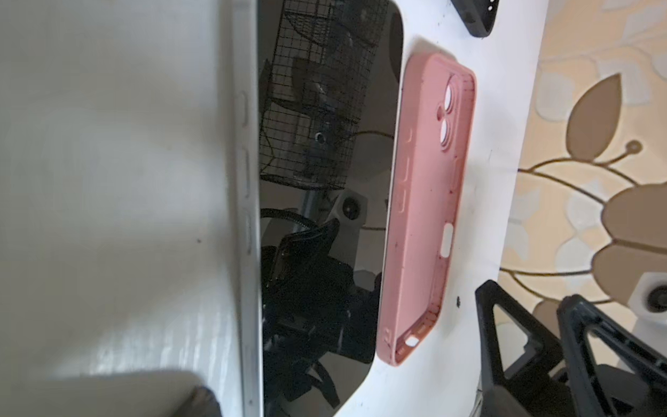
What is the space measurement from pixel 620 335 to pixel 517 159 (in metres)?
0.292

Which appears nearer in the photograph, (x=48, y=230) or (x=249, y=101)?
(x=48, y=230)

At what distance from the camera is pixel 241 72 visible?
89 millimetres

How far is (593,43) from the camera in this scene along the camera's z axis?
465 millimetres

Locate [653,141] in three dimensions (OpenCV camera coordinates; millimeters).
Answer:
(406, -80, 429)

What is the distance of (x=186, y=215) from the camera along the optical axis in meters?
0.086

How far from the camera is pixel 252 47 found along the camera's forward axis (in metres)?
0.089

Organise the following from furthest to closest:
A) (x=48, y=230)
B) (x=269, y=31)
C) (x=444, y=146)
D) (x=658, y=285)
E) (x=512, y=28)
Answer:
1. (x=512, y=28)
2. (x=658, y=285)
3. (x=444, y=146)
4. (x=269, y=31)
5. (x=48, y=230)

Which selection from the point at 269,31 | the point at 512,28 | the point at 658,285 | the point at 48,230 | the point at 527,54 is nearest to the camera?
the point at 48,230

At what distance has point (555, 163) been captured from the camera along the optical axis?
0.491 metres

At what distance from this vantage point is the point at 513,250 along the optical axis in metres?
0.522

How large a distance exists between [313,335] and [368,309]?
3.9cm

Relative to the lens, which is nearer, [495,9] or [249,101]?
[249,101]

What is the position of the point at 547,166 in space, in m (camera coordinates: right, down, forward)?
(0.308, -0.056, 0.496)

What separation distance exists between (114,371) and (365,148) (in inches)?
3.77

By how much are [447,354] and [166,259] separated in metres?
0.286

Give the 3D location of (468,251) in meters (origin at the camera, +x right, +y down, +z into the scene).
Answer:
(0.120, 0.036, 0.311)

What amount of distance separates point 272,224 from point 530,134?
0.521 meters

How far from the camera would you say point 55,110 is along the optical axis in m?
0.063

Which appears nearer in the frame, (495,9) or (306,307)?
(306,307)

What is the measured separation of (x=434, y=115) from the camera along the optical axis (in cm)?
18.7

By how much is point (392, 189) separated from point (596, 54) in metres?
0.483

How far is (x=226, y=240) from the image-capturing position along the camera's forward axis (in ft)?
0.315
